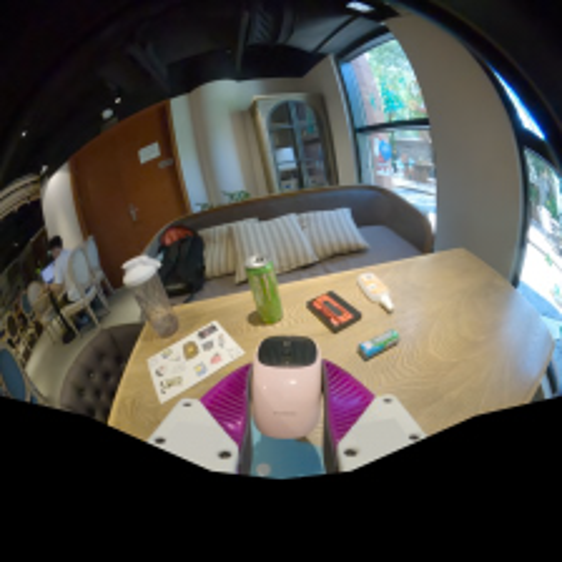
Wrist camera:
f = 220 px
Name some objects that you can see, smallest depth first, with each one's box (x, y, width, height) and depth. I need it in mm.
teal battery: [359, 329, 40, 30]; 366 mm
clear plastic bottle: [123, 256, 55, 83]; 423 mm
green soda can: [246, 256, 38, 68]; 432 mm
white sticker sheet: [148, 321, 95, 83]; 462 mm
black orange cassette tape: [306, 291, 55, 43]; 482 mm
white glue bottle: [359, 273, 35, 41]; 516 mm
black backpack: [158, 226, 48, 75]; 1189 mm
striped pillow: [299, 208, 70, 53]; 1245 mm
striped pillow: [231, 213, 88, 71]; 1260 mm
gray sofa: [146, 186, 288, 115]; 1296 mm
striped pillow: [198, 218, 60, 60]; 1314 mm
glass door cabinet: [251, 95, 85, 98]; 2134 mm

